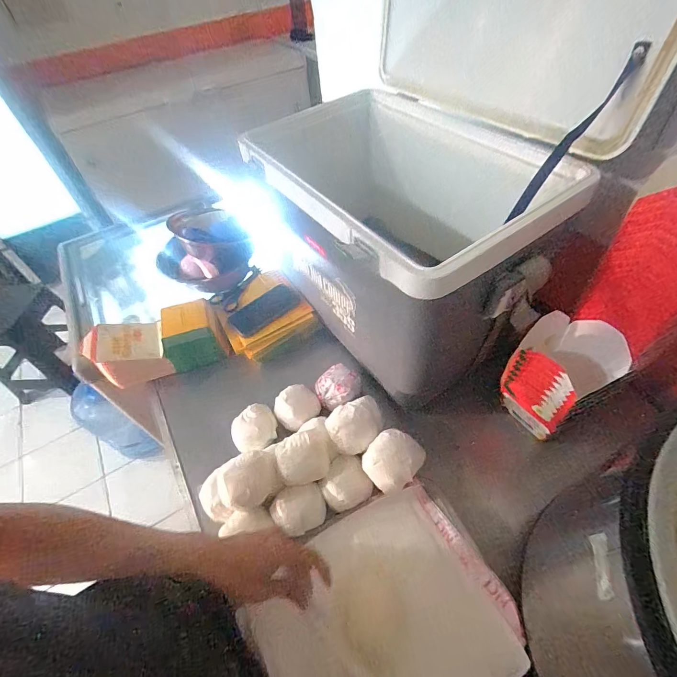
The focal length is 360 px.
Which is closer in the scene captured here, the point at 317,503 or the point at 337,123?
the point at 317,503

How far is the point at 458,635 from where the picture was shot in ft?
1.427

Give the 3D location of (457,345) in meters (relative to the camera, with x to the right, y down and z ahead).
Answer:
(0.181, 0.011, 0.548)

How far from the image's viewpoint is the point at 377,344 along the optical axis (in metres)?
0.586

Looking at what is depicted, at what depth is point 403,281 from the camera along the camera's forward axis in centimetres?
39.6

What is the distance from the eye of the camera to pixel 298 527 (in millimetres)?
521

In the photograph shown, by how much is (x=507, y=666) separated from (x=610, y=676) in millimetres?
99

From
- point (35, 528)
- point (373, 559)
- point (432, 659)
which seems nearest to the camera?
point (35, 528)

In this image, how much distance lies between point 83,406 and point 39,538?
1050 millimetres

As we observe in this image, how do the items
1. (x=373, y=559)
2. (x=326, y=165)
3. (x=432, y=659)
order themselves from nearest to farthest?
(x=432, y=659), (x=373, y=559), (x=326, y=165)

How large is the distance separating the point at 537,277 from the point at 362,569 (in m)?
0.447

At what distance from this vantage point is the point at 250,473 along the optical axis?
1.698ft

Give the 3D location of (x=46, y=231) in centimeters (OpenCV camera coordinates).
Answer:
(-152.0, -55.4, 186.8)

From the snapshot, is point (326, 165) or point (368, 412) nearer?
point (368, 412)

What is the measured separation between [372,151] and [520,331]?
481mm

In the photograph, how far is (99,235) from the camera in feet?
3.416

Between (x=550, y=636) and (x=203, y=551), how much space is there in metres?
0.417

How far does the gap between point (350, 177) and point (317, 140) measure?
0.133m

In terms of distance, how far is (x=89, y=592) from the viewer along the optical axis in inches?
15.25

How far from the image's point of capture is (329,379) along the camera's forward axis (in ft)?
2.114

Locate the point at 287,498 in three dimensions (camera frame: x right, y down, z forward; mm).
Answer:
(-75, 237, 531)

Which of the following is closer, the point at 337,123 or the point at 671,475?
the point at 671,475

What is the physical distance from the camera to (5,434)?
158.8cm
